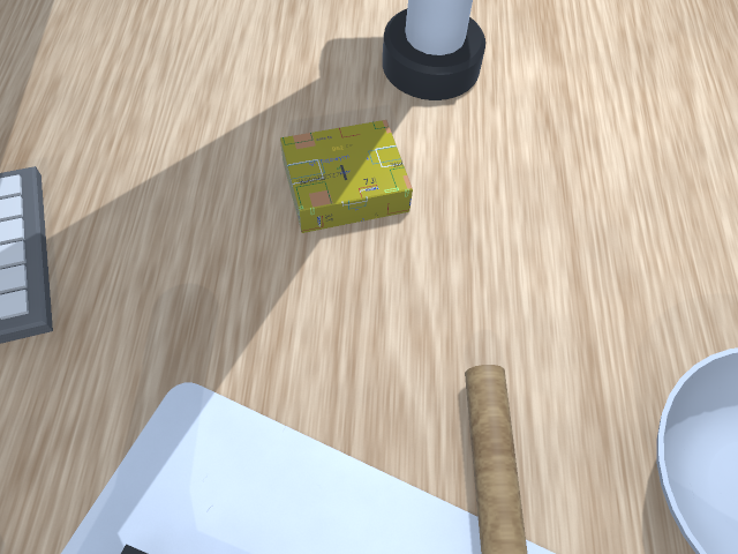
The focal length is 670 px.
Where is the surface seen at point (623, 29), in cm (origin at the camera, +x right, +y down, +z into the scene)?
(23.0, -22.4, 59.7)

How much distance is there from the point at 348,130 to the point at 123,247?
0.584ft

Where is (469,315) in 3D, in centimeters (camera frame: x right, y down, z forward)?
(6.8, 2.6, 44.5)

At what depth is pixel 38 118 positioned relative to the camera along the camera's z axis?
0.52 metres

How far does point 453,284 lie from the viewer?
0.46 metres

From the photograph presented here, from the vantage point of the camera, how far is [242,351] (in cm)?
42.7

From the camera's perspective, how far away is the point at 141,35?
1.871 ft

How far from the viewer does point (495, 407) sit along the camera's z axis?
385 millimetres

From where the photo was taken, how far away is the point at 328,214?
0.46 metres

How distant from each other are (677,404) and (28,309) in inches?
15.70

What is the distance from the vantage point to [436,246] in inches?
18.58

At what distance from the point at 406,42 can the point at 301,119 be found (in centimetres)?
10.3

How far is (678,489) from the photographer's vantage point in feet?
1.24

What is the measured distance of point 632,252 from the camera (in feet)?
1.56

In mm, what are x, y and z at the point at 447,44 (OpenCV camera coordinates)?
(61, -179, 513)
